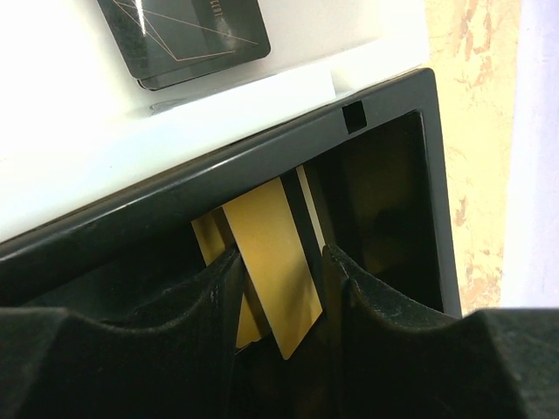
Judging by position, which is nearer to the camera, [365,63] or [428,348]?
[428,348]

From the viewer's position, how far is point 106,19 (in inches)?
4.34

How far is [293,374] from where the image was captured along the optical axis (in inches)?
5.96

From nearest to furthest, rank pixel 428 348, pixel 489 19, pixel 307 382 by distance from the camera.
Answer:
pixel 428 348 → pixel 307 382 → pixel 489 19

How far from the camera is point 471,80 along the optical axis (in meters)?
0.239

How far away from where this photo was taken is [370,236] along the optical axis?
0.145m

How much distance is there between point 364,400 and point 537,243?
1.052 feet

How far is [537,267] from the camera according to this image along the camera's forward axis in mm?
317

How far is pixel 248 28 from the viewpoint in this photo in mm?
134

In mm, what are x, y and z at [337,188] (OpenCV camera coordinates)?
(22, -11, 147)

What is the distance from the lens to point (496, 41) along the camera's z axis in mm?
247

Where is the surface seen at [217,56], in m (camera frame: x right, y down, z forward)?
(-0.026, -0.060, 0.130)

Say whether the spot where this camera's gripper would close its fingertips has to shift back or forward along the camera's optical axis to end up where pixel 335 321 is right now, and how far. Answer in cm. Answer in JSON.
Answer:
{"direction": "back", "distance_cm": 4.0}

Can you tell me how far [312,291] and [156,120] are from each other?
0.367 ft

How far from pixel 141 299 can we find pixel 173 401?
0.275 feet

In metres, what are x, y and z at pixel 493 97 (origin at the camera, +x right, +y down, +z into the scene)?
(0.158, -0.089, 0.257)

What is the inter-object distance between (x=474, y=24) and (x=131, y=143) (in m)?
0.258

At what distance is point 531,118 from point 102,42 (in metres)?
0.325

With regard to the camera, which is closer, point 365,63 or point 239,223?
point 365,63

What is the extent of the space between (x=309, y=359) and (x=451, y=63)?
0.205m

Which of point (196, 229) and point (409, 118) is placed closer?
point (409, 118)

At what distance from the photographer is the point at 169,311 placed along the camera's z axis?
0.076m

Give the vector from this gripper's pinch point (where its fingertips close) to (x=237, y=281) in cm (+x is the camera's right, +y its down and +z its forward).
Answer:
(-1.6, 0.8, -2.6)

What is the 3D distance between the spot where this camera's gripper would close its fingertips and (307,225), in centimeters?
1.6

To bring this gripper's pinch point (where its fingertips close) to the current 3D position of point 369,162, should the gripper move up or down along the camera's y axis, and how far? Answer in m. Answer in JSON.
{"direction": "up", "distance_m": 0.035}

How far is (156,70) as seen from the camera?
12.0 cm

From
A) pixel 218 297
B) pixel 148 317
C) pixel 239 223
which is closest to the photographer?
pixel 148 317
